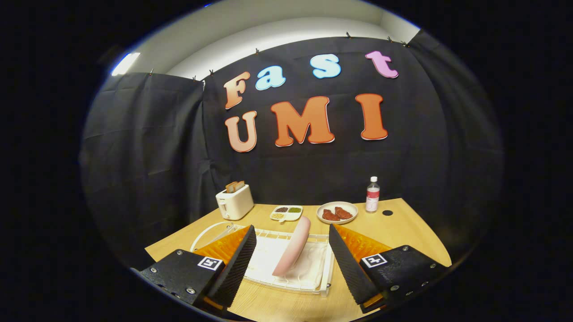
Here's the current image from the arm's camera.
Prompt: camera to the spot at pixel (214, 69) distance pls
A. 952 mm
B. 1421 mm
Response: A. 952 mm

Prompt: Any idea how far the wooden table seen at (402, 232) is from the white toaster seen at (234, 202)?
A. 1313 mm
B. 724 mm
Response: B. 724 mm

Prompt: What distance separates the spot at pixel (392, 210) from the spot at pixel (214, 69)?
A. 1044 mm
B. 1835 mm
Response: B. 1835 mm

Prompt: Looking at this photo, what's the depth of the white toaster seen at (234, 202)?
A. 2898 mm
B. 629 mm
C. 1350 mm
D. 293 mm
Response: B. 629 mm

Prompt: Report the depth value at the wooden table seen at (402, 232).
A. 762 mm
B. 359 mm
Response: B. 359 mm

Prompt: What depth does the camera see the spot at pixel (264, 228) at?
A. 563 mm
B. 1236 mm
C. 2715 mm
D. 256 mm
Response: A. 563 mm

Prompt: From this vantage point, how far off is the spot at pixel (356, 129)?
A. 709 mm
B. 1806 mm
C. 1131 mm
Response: A. 709 mm

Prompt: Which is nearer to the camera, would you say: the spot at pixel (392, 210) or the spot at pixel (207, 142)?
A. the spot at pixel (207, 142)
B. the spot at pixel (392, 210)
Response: B. the spot at pixel (392, 210)

